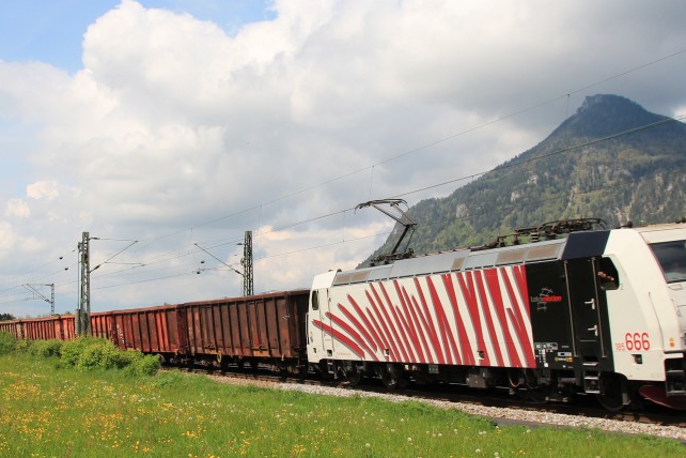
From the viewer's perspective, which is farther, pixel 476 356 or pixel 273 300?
pixel 273 300

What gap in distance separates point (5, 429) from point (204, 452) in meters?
3.27

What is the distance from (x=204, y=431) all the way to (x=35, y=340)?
3180cm

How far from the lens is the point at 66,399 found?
47.7 feet

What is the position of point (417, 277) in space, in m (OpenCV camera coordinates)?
(2.11, 1.47, 20.62)

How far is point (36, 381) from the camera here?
19466 mm

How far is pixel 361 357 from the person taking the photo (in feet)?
75.3

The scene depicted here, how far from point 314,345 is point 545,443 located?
47.5ft

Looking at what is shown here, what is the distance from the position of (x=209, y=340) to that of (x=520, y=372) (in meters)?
16.7

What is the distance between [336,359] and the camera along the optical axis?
2420 centimetres

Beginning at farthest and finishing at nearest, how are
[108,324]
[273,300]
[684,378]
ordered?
[108,324]
[273,300]
[684,378]

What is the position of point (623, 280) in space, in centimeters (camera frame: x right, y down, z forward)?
(578, 113, 1522)

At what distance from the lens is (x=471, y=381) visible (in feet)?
64.1

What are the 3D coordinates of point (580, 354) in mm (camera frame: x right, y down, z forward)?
(5270, 2863, 16166)

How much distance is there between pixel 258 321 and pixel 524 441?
17763mm

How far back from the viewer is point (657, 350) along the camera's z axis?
14.6 metres

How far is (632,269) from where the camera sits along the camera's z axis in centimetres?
1510

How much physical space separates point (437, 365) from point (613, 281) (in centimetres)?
671

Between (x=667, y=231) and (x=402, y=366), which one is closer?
(x=667, y=231)

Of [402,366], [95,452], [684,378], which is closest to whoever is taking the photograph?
[95,452]

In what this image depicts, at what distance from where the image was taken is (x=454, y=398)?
1996 centimetres

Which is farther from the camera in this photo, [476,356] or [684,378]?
[476,356]

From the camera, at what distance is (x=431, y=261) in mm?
20519
